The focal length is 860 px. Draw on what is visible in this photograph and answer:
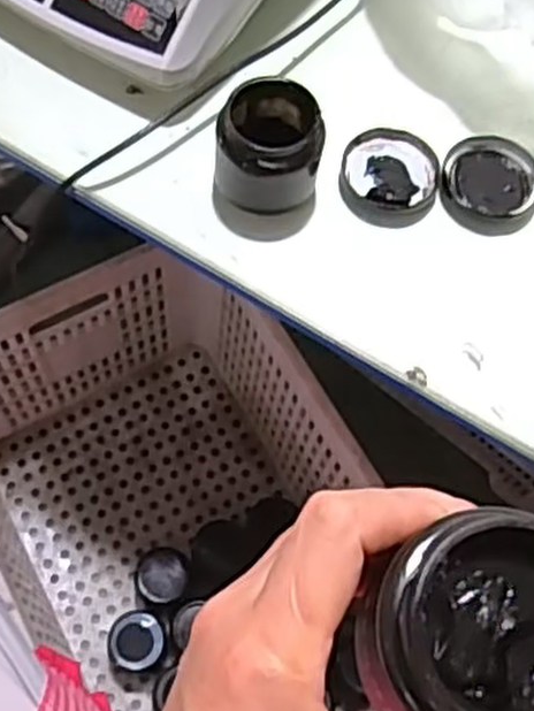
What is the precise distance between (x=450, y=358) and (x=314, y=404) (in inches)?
14.05

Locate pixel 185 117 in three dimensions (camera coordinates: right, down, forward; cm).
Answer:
(-5.6, -16.4, 58.6)

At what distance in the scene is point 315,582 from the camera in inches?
9.01

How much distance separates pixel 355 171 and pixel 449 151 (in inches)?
2.59

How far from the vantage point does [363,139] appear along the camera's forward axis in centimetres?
58.0

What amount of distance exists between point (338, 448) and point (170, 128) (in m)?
0.39

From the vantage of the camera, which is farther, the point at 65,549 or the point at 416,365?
the point at 65,549

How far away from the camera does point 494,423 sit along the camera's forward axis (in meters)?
0.52

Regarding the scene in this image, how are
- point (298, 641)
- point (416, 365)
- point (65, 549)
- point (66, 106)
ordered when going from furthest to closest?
point (65, 549) > point (66, 106) > point (416, 365) > point (298, 641)

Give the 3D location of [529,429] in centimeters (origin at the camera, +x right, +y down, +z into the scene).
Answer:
(15.6, 4.3, 52.0)

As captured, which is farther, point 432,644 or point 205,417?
point 205,417

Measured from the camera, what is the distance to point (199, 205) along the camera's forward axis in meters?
0.56

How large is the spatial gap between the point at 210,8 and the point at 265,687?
0.45 meters

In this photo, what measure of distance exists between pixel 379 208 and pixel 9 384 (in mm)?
569

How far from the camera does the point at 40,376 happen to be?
101.8cm

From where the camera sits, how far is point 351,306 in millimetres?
550

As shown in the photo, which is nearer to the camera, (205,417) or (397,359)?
(397,359)

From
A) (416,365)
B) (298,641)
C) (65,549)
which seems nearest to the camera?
(298,641)

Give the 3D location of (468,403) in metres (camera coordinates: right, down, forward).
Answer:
(0.121, 0.028, 0.523)

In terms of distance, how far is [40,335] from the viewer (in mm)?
926

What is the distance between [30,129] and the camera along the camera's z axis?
58.6 centimetres

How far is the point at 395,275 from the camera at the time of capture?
0.56 metres

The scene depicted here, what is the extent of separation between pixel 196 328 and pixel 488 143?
630 millimetres
